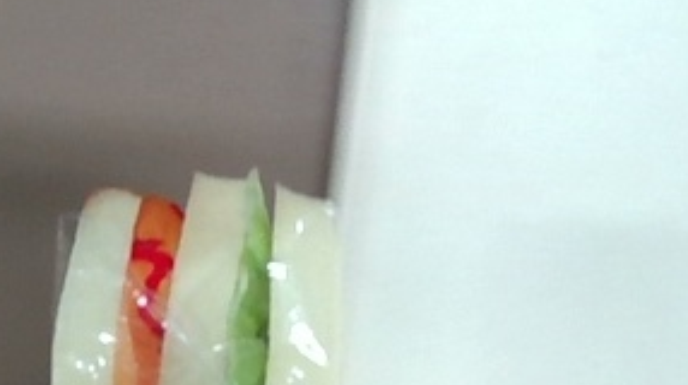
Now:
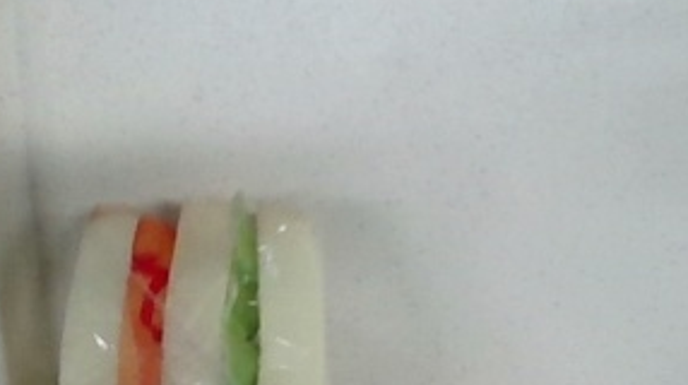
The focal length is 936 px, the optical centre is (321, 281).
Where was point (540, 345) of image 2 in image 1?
[651, 249]
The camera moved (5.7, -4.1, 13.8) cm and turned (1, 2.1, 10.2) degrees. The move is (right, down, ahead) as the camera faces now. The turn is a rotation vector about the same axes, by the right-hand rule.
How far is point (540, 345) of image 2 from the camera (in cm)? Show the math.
Match in image 1: (651, 249)
Lens distortion: small
Corrected for the turn = (651, 249) rotated by (-1, -2.1, -10.2) degrees = (604, 211)
Shift in y = 211 − 345 = -134 px
Pixels from centre = 211 − 281 = -70 px
Depth = (focal length × move down − pixels from centre × move ahead) ÷ shift = (936 × (-4.1) − (-70) × 13.8) ÷ (-134) = (-3837.6 − (-966)) ÷ (-134) = -2871.6 ÷ (-134) = 21.4 cm
